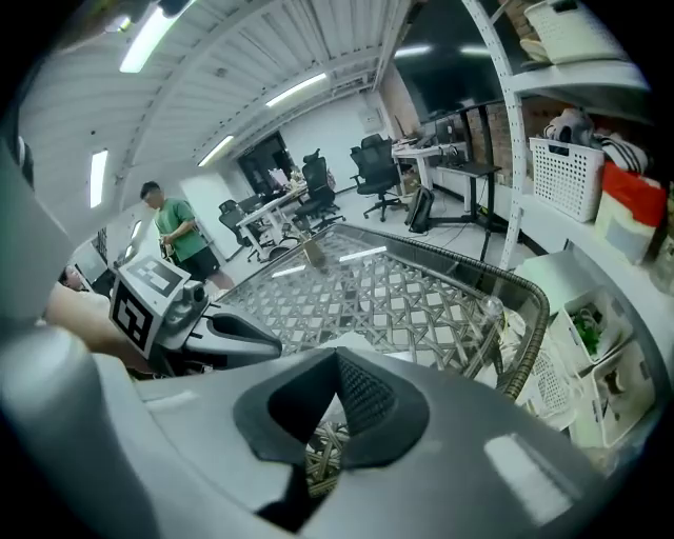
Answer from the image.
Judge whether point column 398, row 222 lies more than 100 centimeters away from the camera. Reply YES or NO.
YES
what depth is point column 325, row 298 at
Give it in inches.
From the viewpoint of this photo, point column 325, row 298 is 12.4 inches away.
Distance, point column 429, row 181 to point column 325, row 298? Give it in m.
The distance of point column 429, row 181 from point column 325, row 298 is about 3.026 meters.
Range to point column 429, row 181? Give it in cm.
The camera sees point column 429, row 181 at a depth of 232.3 centimeters.
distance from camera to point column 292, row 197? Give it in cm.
Along the camera's viewing axis, point column 292, row 197 is 257.6 centimeters out.
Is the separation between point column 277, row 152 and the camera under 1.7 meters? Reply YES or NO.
NO
